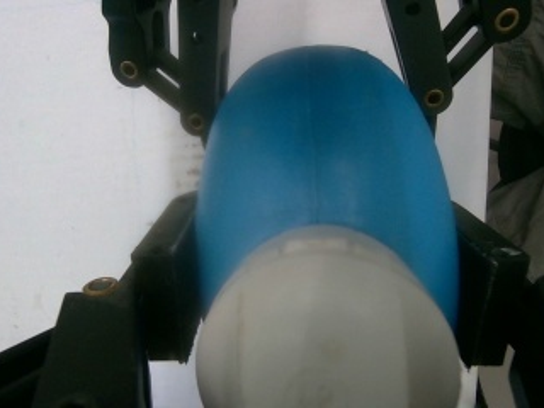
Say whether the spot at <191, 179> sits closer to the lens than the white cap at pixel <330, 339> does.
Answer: no
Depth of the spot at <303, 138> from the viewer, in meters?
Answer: 0.067 m
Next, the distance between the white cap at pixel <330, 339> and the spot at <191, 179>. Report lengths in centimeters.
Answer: 29.2 cm
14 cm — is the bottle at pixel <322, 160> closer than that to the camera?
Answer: yes
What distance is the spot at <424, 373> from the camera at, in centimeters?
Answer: 5.2 cm
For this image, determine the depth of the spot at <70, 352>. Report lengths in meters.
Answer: 0.055 m
